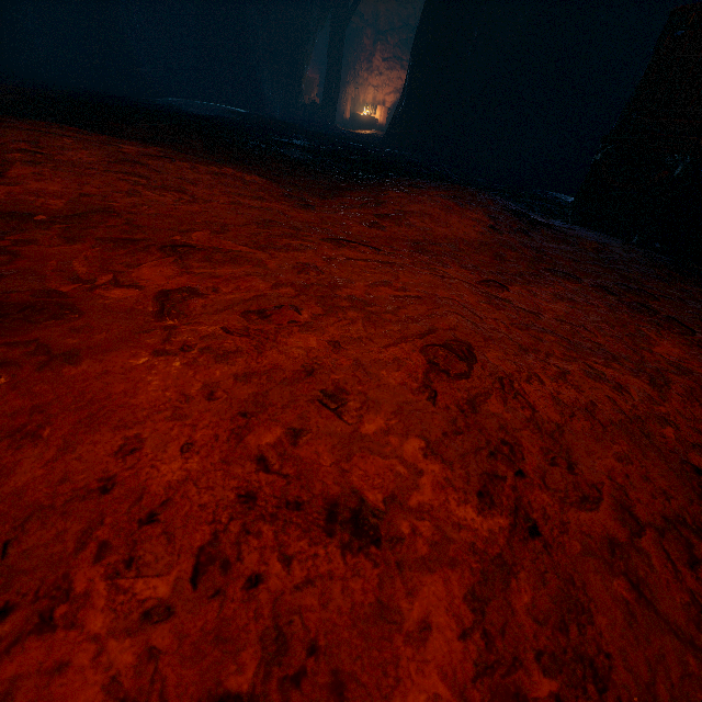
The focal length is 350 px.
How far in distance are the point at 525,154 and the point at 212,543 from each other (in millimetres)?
8611

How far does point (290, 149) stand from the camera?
4.43 metres

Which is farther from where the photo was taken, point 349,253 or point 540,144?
point 540,144

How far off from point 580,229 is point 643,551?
3388 millimetres

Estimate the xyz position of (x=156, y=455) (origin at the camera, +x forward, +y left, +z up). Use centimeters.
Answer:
(58, 32, -17)

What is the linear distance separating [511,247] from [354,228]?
1.03 meters

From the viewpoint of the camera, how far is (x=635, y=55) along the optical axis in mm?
6113

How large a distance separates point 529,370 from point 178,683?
0.96 meters

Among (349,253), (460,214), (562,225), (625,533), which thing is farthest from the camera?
(562,225)

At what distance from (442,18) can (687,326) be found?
25.8ft

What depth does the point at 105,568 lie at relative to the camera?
16.9 inches

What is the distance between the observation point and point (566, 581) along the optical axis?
19.9 inches

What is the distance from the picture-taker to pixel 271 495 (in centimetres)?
54

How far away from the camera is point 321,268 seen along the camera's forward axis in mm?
1344

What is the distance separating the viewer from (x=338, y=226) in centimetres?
206

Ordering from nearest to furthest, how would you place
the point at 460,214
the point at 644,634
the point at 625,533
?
the point at 644,634 < the point at 625,533 < the point at 460,214

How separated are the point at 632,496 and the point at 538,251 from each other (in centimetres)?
205

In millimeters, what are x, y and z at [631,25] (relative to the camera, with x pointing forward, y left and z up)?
(6051, -4831, 5606)

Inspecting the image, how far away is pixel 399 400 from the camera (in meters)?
0.75

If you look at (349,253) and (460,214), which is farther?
(460,214)

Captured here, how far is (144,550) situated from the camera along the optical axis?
46 cm

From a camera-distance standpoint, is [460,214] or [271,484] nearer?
[271,484]

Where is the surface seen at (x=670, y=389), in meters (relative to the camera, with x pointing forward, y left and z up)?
(1.18, -1.07, -0.13)
